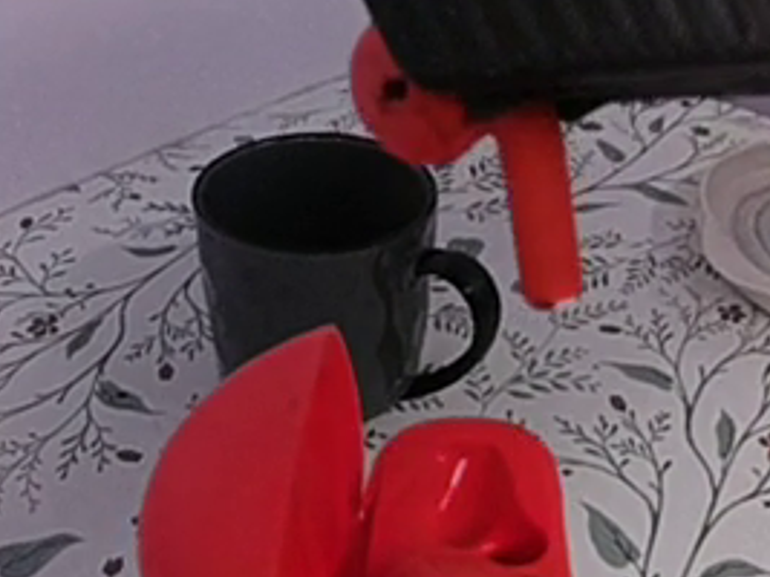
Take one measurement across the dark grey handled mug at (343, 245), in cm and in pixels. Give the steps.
Actual size: about 11.2 cm
Edge pixels: (324, 135), (372, 413)
Size in pixels = sqrt((372 - 324)^2 + (413 - 135)^2) = 282 px
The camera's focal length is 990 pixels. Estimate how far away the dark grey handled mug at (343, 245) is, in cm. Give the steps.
Depth = focal length * actual size / size in pixels = 990 * 11.2 / 282 = 39.3 cm
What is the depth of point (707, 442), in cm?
37.9
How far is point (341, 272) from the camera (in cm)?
32.7
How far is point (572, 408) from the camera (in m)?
0.393
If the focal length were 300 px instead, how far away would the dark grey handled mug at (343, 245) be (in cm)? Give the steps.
Depth = focal length * actual size / size in pixels = 300 * 11.2 / 282 = 11.9 cm
